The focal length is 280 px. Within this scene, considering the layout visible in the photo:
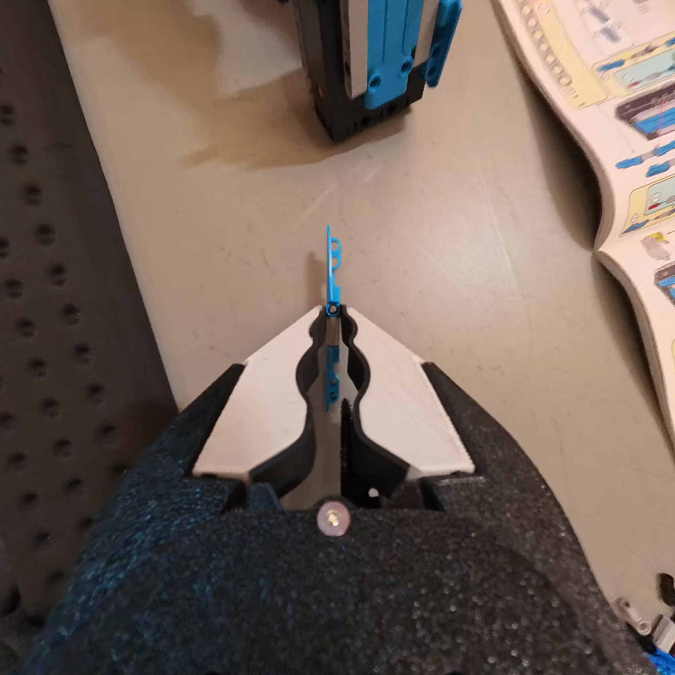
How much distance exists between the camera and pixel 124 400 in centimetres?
14.8

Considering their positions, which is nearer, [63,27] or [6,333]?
[6,333]

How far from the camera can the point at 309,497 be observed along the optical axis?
167mm

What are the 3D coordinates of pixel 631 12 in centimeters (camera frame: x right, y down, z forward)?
(16.7, -18.4, 16.0)

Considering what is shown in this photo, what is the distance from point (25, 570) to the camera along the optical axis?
14.5 cm

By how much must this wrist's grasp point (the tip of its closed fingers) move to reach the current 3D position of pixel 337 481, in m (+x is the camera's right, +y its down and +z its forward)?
(0.001, 0.100, 0.015)

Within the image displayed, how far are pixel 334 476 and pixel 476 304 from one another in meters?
0.132

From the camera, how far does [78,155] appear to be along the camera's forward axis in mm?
156

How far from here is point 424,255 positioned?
168 mm

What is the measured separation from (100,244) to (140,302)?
35 millimetres

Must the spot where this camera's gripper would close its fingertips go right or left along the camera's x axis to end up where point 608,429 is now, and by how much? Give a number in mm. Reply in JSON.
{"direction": "right", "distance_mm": 160}

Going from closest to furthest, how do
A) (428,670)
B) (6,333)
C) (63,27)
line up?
(428,670) < (6,333) < (63,27)

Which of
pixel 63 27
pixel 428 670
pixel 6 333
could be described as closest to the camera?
pixel 428 670

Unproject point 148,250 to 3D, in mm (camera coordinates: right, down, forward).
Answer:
(-112, -51, 167)

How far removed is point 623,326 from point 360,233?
16.5 cm

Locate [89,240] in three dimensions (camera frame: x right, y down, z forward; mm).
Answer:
(-132, -52, 151)

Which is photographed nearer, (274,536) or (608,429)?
(274,536)

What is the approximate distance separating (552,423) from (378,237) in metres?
0.150

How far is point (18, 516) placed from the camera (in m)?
0.145

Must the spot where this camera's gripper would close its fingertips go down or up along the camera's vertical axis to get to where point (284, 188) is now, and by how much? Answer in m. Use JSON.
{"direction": "up", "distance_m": 0.073}

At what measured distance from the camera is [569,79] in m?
0.158

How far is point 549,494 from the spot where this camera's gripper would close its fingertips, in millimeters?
114

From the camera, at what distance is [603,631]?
4.2 cm

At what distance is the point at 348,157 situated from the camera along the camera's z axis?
0.167 meters

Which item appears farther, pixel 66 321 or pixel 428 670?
pixel 66 321

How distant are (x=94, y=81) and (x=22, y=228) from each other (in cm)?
9.8

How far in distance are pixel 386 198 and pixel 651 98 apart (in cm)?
14.7
